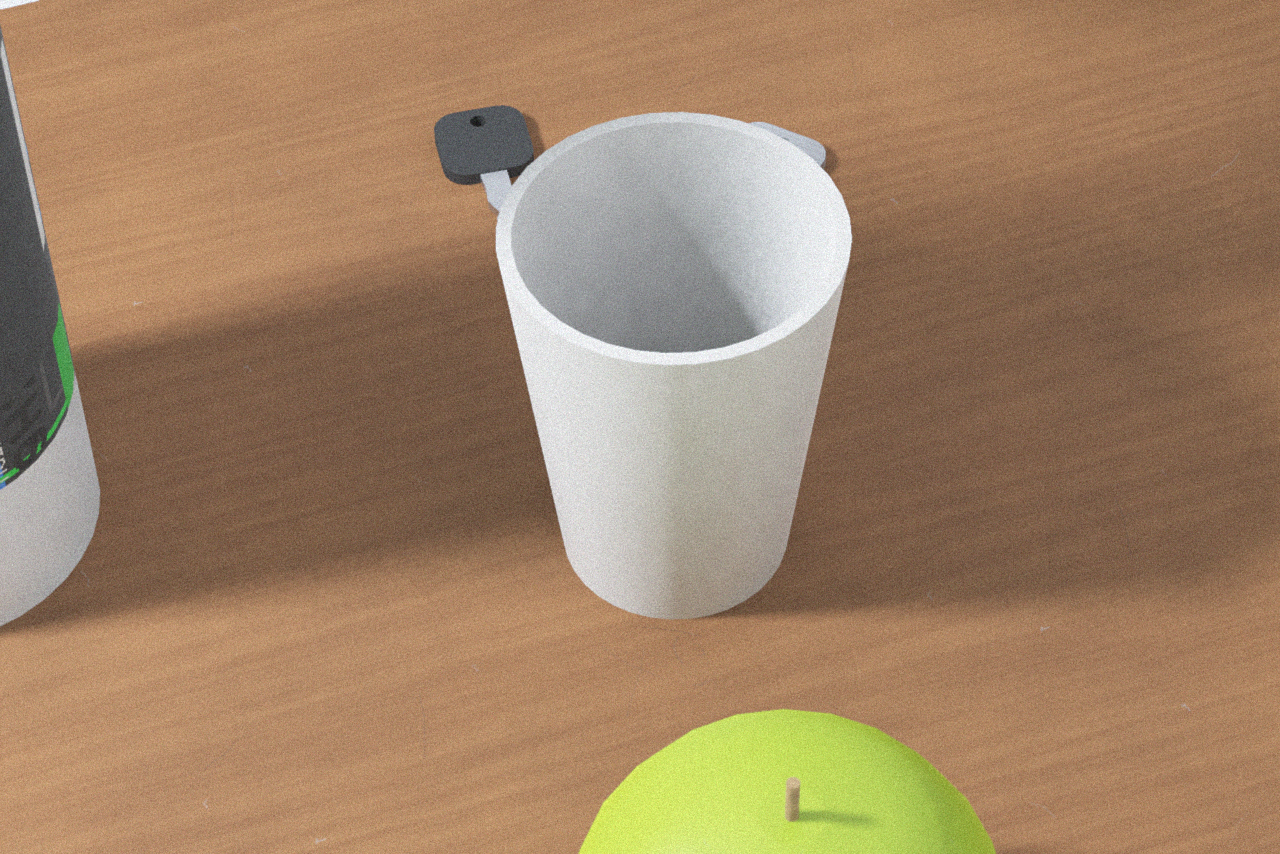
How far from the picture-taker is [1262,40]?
0.807 meters

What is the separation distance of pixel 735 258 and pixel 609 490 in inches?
2.36

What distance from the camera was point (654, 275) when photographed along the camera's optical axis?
0.681 meters

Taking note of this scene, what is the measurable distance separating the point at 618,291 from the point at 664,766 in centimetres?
13.7

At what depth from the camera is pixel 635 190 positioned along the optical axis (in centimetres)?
66.5

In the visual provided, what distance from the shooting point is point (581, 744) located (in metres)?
0.665

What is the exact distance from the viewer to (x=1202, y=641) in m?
0.681

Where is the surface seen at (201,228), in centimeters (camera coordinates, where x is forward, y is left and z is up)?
(76.7, 10.6, 4.8)

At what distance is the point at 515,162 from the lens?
77.6 cm

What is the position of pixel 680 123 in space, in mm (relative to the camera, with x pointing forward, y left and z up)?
(655, -8, 62)

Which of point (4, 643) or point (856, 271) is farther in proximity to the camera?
point (856, 271)

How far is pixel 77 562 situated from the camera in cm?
69.9

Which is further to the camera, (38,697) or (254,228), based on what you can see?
(254,228)

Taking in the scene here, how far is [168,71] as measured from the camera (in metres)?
0.805

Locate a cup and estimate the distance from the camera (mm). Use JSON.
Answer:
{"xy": [674, 276], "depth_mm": 682}

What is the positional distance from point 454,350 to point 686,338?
0.071 meters

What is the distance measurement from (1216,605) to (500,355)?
17.4cm

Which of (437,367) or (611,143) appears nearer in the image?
(611,143)
